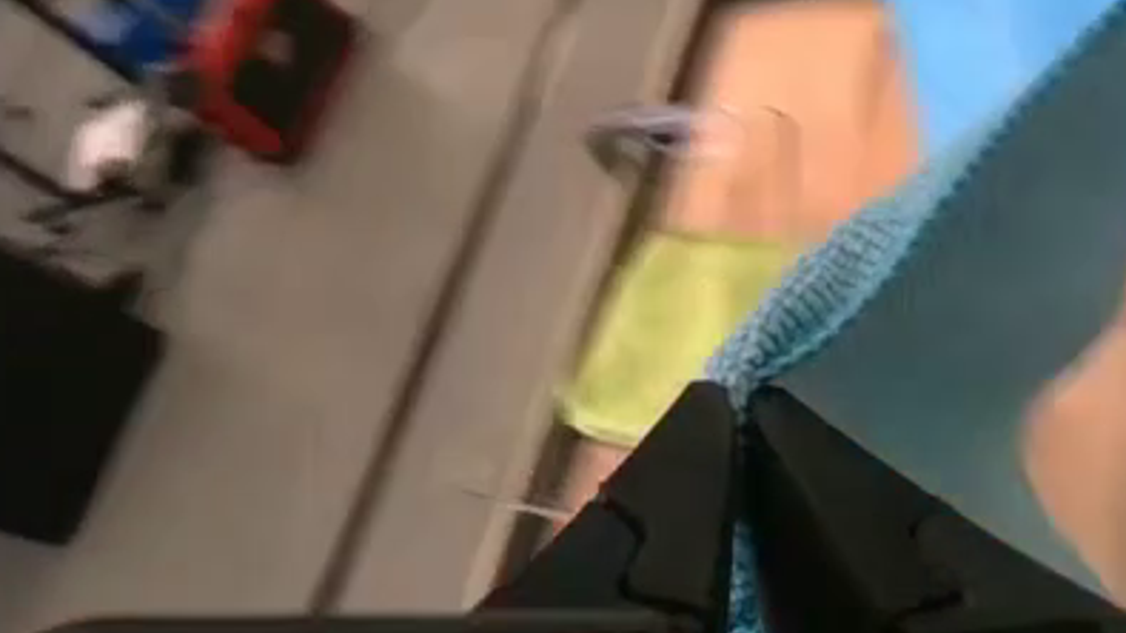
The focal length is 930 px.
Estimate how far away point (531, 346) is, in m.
1.861
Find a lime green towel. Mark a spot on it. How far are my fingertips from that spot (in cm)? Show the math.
Where the fingertips would meet: pixel (737, 423), depth ≈ 11.0 cm
Lime green towel: pixel (691, 283), depth ≈ 61.2 cm
Forward = object depth - fingertip depth = 61.2 - 11.0 = 50.2 cm
Right of the fingertips ≈ 1.6 cm
Down from the fingertips ≈ -0.5 cm
Total distance = √(forward² + right² + down²) = √(50.2² + 1.6² + (-0.5)²) = 50.2 cm
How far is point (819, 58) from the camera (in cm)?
69.5
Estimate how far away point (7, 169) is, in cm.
295.6
